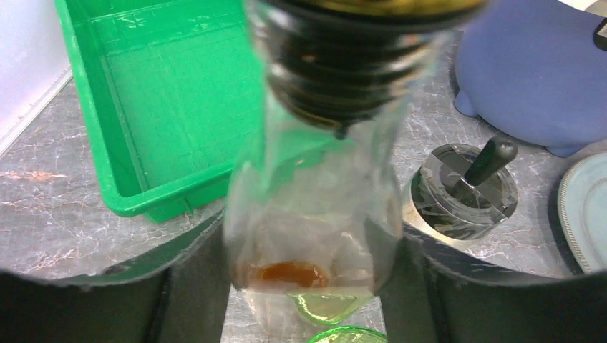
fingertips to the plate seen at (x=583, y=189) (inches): 13.0
